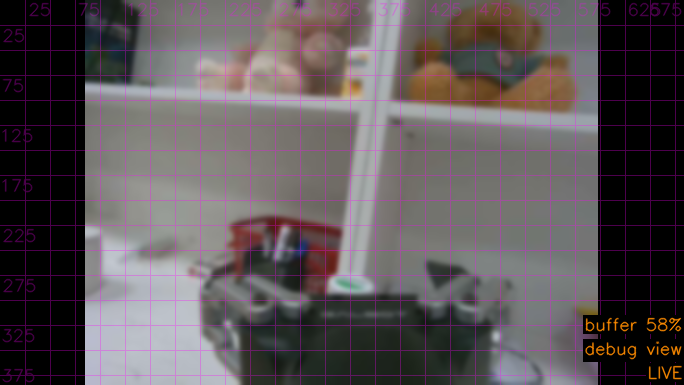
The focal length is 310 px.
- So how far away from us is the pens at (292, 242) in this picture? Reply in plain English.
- Around 50.5 cm.
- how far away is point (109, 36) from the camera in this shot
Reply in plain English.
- Close to 83.0 cm.
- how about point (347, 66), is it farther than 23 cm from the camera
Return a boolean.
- True
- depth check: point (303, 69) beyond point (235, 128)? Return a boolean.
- False
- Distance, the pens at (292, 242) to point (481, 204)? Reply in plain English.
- Estimated: 36.2 cm.
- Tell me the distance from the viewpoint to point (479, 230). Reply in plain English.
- I'd estimate 59.8 cm.
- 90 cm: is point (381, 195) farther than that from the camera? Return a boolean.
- False
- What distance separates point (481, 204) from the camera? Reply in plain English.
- Close to 59.4 cm.
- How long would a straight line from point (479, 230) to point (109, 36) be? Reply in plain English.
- Around 103.1 cm, point to point.
